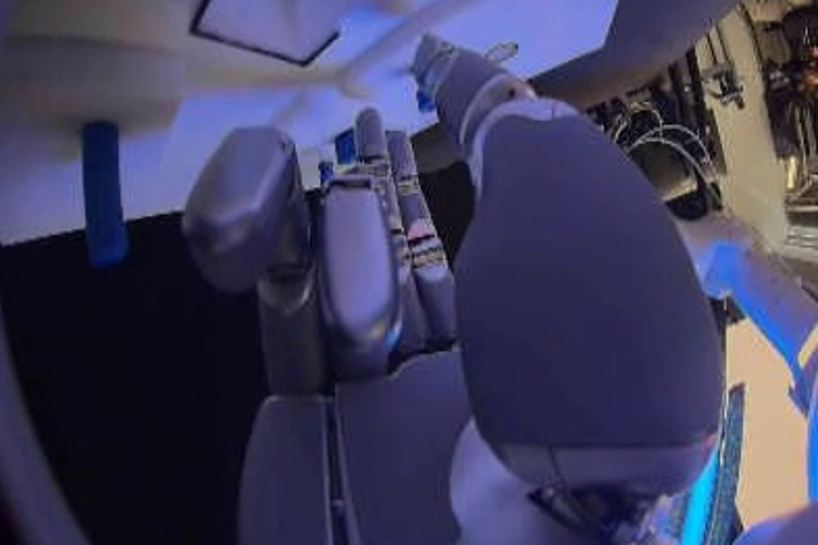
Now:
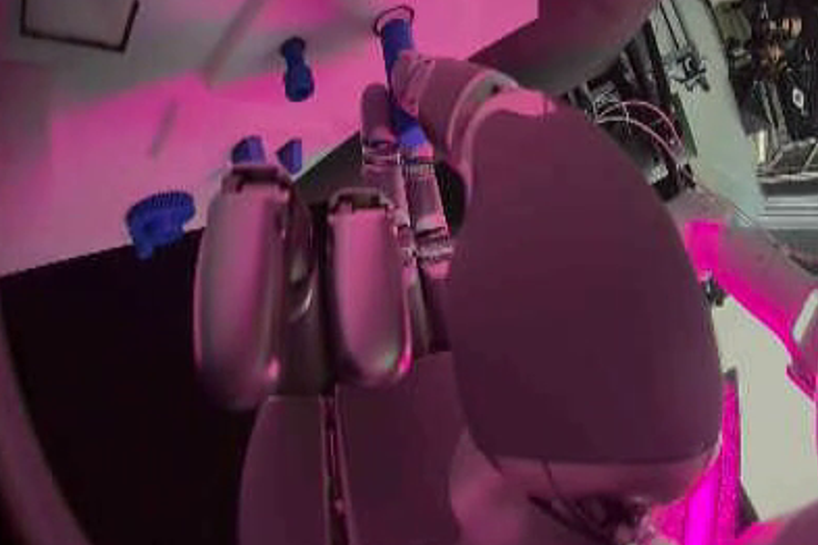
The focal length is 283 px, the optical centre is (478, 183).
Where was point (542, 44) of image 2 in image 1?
[598, 66]
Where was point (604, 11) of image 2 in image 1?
[655, 43]
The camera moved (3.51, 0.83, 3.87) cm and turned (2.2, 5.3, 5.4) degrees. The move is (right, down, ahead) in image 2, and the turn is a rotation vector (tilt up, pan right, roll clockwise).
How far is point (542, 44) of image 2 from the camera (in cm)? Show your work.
Same point in image 1: (598, 66)
Lens distortion: too large to triangulate
Estimated depth ≈ 27.9 cm
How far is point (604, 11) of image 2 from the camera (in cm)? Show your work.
Same point in image 1: (655, 43)
Lens distortion: too large to triangulate
Estimated depth ≈ 26.5 cm
